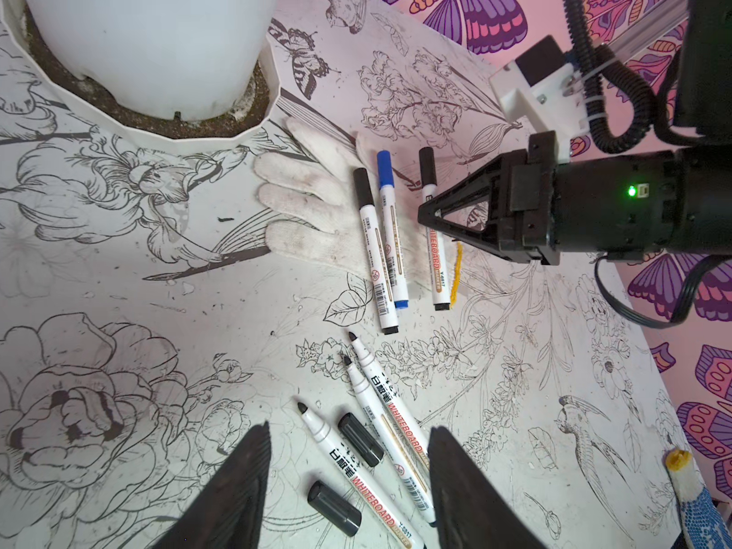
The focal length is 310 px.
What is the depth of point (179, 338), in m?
0.18
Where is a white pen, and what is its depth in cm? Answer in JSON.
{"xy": [328, 439], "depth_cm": 19.5}
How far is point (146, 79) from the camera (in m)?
0.18
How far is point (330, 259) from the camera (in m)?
0.25
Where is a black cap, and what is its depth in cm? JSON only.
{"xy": [325, 500], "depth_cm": 18.5}
